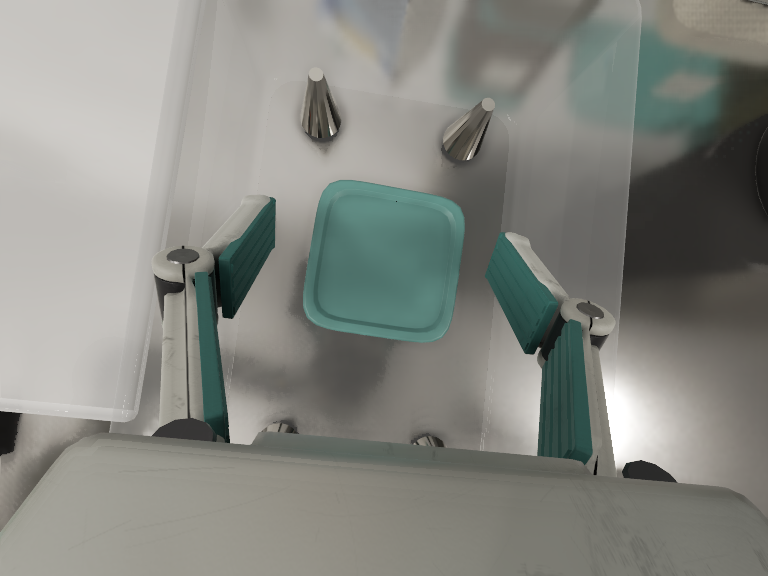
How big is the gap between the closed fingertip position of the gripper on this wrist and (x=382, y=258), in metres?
0.036

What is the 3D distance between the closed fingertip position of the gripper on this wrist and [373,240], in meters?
0.038

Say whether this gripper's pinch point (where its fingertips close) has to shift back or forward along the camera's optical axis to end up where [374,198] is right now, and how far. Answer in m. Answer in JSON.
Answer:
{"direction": "forward", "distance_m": 0.037}

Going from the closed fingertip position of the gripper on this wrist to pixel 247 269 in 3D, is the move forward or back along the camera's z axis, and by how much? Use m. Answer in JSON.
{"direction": "back", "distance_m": 0.029}

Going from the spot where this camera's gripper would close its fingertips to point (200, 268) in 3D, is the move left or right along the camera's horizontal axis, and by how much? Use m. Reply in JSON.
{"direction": "left", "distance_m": 0.055}

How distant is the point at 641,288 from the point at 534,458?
0.283 meters

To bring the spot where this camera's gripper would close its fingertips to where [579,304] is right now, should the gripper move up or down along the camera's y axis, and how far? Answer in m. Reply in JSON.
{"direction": "down", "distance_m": 0.022}

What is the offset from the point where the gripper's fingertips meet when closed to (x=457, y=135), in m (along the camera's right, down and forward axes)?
(0.047, -0.084, 0.086)

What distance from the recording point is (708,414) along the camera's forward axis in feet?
0.952

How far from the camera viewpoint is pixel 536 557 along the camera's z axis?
0.045 metres

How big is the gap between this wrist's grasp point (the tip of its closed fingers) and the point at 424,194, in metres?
0.055

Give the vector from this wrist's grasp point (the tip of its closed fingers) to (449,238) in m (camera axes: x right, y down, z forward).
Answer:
(0.034, -0.011, 0.040)

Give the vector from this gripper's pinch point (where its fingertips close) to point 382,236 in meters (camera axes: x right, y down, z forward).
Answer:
(-0.002, -0.011, 0.037)

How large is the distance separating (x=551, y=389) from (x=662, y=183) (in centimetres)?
26.7

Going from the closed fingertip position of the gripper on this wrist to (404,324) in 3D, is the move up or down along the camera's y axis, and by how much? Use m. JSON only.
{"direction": "down", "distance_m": 0.035}

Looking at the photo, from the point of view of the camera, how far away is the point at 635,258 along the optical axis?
11.46 inches

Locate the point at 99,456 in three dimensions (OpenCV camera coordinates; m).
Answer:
(-0.034, 0.020, 0.046)

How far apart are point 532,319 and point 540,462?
0.085 metres

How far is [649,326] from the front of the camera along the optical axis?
289 millimetres

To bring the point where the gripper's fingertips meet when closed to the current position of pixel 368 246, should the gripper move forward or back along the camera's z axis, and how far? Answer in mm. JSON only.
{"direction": "forward", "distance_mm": 35}
